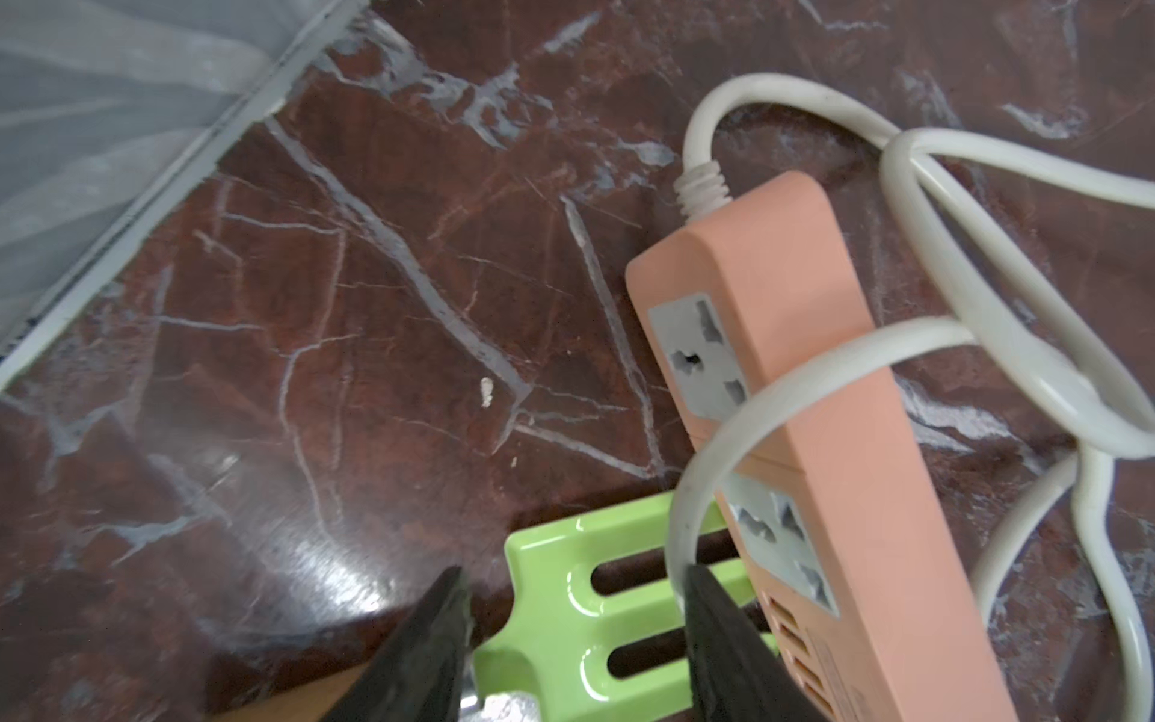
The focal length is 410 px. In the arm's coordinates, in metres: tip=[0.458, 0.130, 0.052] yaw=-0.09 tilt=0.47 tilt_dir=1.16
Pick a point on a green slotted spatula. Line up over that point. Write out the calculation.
Green slotted spatula: at (538, 600)
Spot straight below the gripper: (558, 525)
Gap right in the picture: about -0.007 m
Gap up in the picture: about -0.023 m
Picture right, in the arm's axes = (cos(yaw), sin(yaw)) = (cos(-0.09), sin(-0.09)) = (0.996, -0.090)
Picture up, in the arm's axes = (-sin(yaw), cos(yaw)) = (0.090, 0.996)
Move = gap right * picture right + gap up * picture up = -0.007 * (0.996, -0.090) + (-0.023) * (0.090, 0.996) = (-0.009, -0.022) m
Goal = tip + move = (0.458, 0.130) + (-0.009, -0.022) = (0.449, 0.108) m
Length of the move = sqrt((-0.009)^2 + (-0.022)^2) = 0.024 m
Lined up to begin with (within 0.02 m)? 0.024 >= 0.02, so no
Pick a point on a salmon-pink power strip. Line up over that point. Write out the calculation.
Salmon-pink power strip: at (876, 482)
Spot straight below the gripper: (558, 525)
Gap right in the picture: about 0.068 m
Gap up in the picture: about 0.023 m
Picture right, in the arm's axes = (cos(yaw), sin(yaw)) = (cos(-0.09), sin(-0.09)) = (0.996, -0.090)
Picture up, in the arm's axes = (-sin(yaw), cos(yaw)) = (0.090, 0.996)
Move = gap right * picture right + gap up * picture up = 0.068 * (0.996, -0.090) + 0.023 * (0.090, 0.996) = (0.070, 0.017) m
Goal = tip + move = (0.458, 0.130) + (0.070, 0.017) = (0.528, 0.147) m
Length of the move = sqrt(0.070^2 + 0.017^2) = 0.072 m
Lined up to begin with (within 0.02 m)? 0.072 >= 0.02, so no
